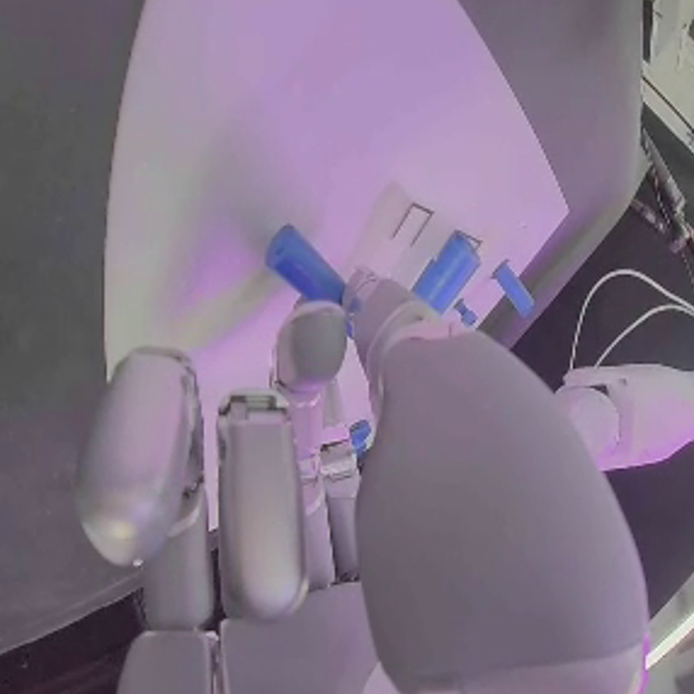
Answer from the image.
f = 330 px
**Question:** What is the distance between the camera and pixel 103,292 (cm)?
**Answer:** 9.8 centimetres

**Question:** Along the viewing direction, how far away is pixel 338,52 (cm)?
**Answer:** 9.0 centimetres

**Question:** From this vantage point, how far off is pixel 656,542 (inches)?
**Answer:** 25.6 inches

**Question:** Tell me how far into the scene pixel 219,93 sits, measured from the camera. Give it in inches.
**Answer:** 3.2 inches

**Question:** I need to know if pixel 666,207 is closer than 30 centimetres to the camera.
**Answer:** No

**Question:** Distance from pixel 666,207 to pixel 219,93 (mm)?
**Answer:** 815 millimetres

